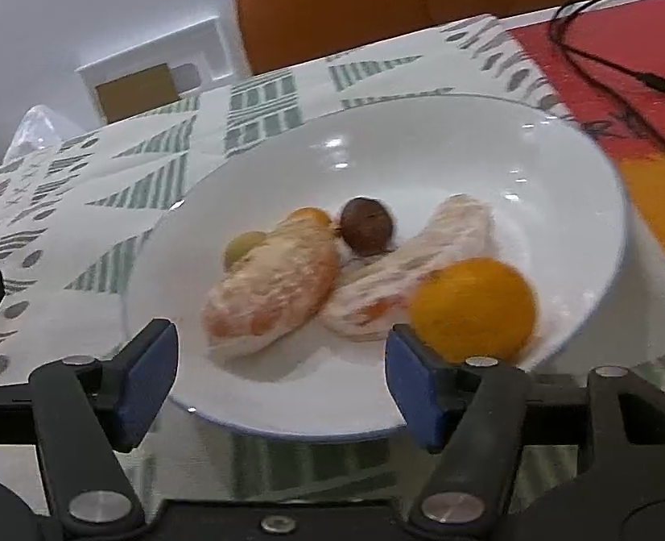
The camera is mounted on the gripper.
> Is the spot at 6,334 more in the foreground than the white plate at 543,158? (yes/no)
No.
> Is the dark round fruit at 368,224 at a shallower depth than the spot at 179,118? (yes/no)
Yes.
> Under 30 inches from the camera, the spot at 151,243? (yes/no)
Yes.
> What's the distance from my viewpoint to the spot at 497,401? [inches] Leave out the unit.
3.4
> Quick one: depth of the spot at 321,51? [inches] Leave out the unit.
26.9
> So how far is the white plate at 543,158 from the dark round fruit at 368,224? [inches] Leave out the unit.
3.3
